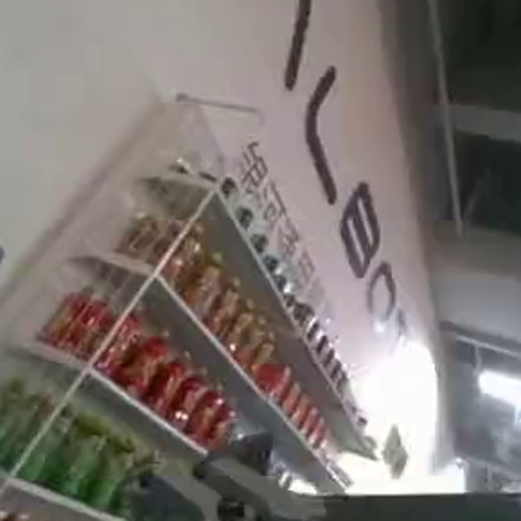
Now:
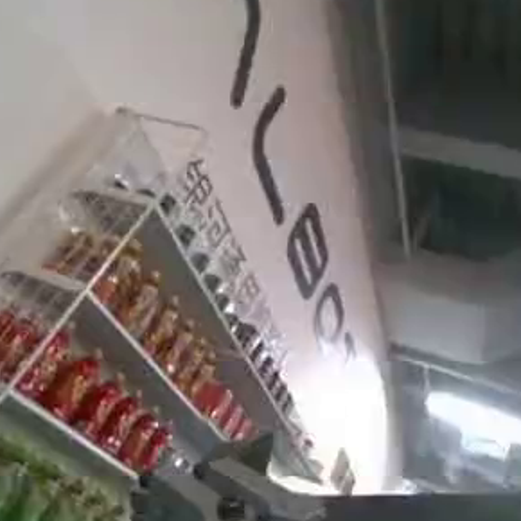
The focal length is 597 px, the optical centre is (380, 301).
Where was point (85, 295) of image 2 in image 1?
[154, 278]
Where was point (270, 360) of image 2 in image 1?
[325, 338]
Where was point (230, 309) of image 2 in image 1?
[288, 290]
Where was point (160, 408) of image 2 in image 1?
[223, 385]
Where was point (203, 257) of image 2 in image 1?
[262, 239]
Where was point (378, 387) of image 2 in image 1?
[429, 365]
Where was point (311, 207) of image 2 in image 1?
[363, 186]
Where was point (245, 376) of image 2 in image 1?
[302, 354]
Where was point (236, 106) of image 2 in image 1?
[289, 88]
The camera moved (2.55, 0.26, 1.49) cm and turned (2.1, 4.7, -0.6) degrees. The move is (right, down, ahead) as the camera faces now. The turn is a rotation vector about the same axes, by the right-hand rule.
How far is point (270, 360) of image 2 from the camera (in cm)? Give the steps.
Same point in image 1: (325, 338)
Lens distortion: small
Without the rotation = (325, 338) rotated by (-2.1, -4.7, 0.6) degrees = (274, 360)
Shift in x = 274 - 270 = 4 px, too small to triangulate
Depth ≈ 294.3 cm
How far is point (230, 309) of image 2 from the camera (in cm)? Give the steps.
Same point in image 1: (288, 290)
Lens distortion: small
Without the rotation = (288, 290) rotated by (-2.1, -4.7, 0.6) degrees = (237, 311)
Shift in x = 237 - 230 = 7 px, too small to triangulate
Depth ≈ 234.7 cm
